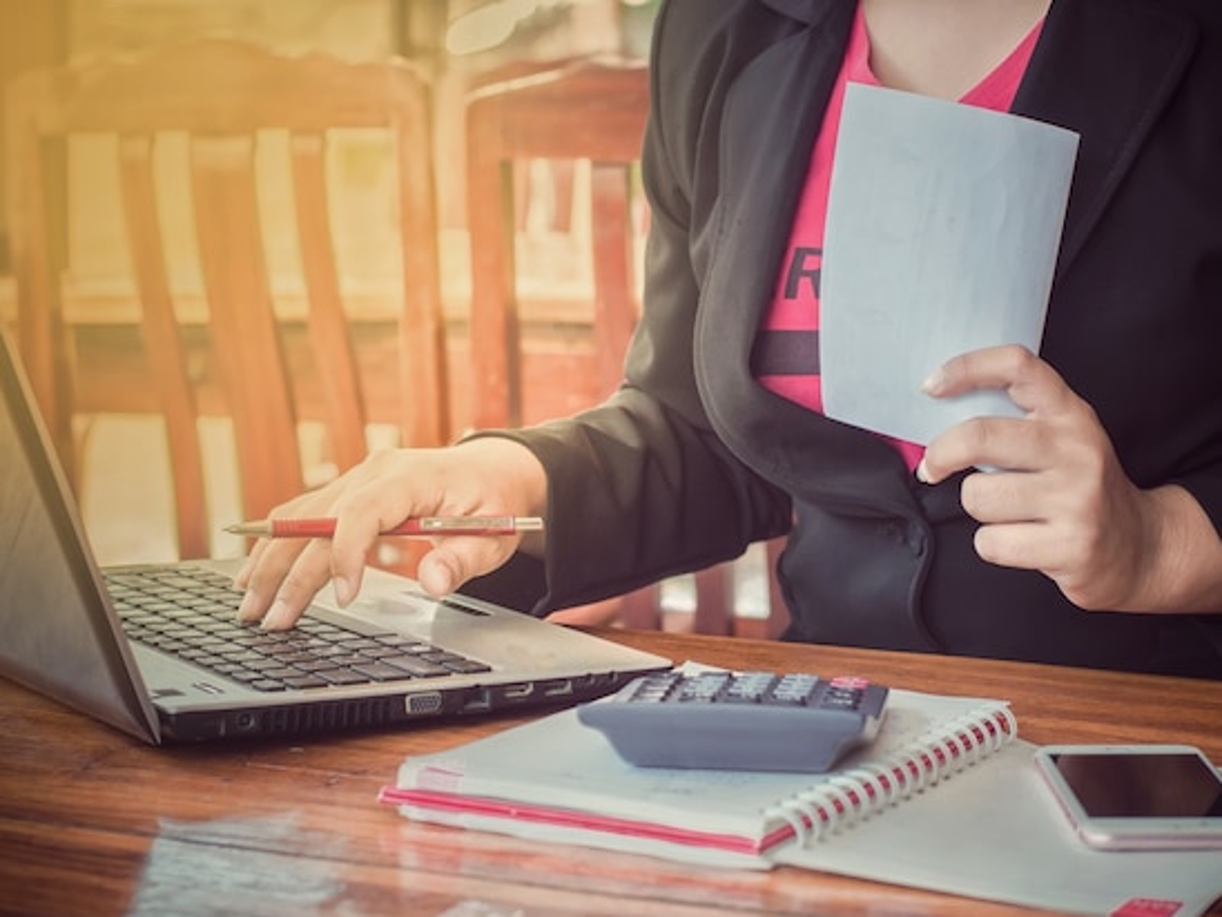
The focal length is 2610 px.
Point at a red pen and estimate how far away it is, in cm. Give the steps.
Location: (402, 529)
Endpoints: (224, 529), (540, 523)
Size in the image = sqrt((540 - 224)**2 + (529 - 523)**2) = 316 px
True size ~ 15.7 cm
Depth = focal length * true size / size in the image = 2610 * 15.7 / 316 = 129.7 cm
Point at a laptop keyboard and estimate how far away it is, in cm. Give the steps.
Location: (259, 652)
Endpoints: (112, 599), (487, 670)
Size in the image = sqrt((487 - 112)**2 + (670 - 599)**2) = 382 px
True size ~ 17.6 cm
Depth = focal length * true size / size in the image = 2610 * 17.6 / 382 = 120.3 cm
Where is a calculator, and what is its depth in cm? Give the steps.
Location: (739, 719)
Endpoints: (583, 721), (881, 717)
Size in the image = sqrt((881 - 583)**2 + (721 - 717)**2) = 298 px
True size ~ 11.4 cm
Depth = focal length * true size / size in the image = 2610 * 11.4 / 298 = 99.8 cm
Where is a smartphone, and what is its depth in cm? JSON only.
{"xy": [1147, 797], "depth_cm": 99.1}
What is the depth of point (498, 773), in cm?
99.7
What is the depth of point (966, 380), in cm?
120.5
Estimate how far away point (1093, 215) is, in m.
1.348
